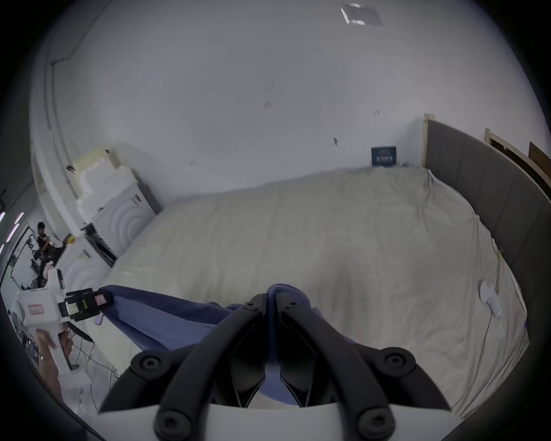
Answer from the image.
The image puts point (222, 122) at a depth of 35 in.
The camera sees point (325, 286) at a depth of 17 in.
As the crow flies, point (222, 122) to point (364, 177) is 35 in.
